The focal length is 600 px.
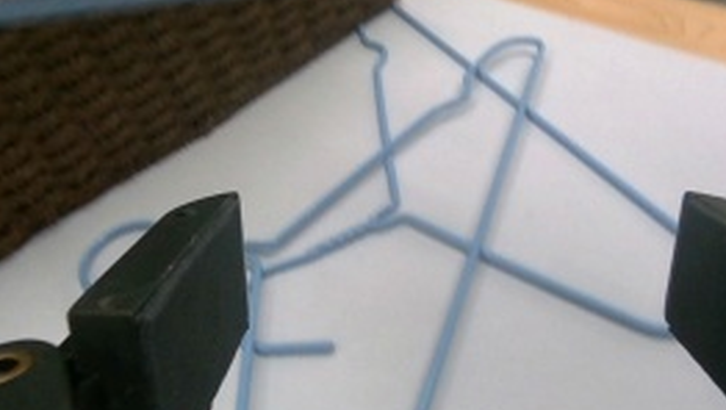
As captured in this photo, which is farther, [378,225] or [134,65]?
[134,65]

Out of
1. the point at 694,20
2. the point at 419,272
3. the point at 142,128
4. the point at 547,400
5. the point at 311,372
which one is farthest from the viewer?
the point at 694,20

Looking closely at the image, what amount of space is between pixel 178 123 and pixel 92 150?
0.165ft

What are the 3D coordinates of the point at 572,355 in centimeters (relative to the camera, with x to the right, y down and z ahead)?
(8.6, 6.2, 24.1)

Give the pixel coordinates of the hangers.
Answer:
(466, 275)

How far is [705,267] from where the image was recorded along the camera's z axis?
89 mm

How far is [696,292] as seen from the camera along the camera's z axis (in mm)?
91

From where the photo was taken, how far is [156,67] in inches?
13.46

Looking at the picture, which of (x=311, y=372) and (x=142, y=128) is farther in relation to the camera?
(x=142, y=128)

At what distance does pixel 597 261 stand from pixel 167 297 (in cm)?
23.8

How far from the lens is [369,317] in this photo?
0.891 feet

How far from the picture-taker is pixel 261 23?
376 millimetres

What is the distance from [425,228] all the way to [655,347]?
0.382 feet

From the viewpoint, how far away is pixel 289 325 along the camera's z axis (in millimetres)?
276

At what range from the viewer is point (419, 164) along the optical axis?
0.33 meters

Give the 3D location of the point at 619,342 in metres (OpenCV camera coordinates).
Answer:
(0.106, 0.057, 0.242)

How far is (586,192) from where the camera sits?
29.9 cm

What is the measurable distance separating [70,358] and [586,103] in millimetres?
328
